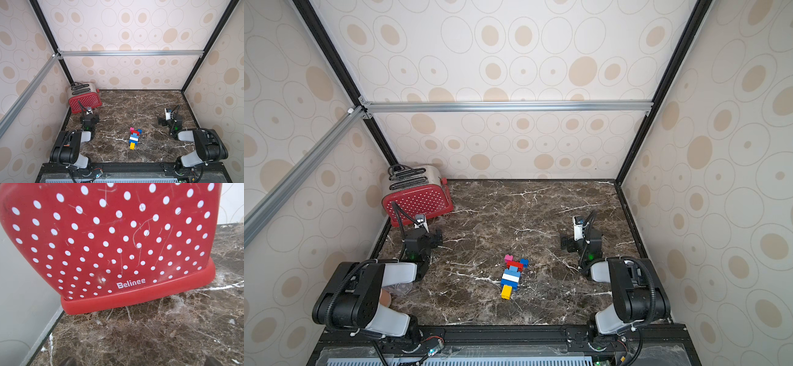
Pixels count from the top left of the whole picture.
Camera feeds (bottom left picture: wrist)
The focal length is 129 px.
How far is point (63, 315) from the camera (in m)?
0.252
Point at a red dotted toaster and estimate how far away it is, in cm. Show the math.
Position in the image: (109, 236)
Opposite edges: (14, 245), (212, 245)
Span in the image = 212 - 14 = 198 px
Physical span: about 23.6 cm
Distance = focal length * physical span / span in the image = 129 * 23.6 / 198 = 15.4 cm
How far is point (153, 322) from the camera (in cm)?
20.4
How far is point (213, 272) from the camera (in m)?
0.205
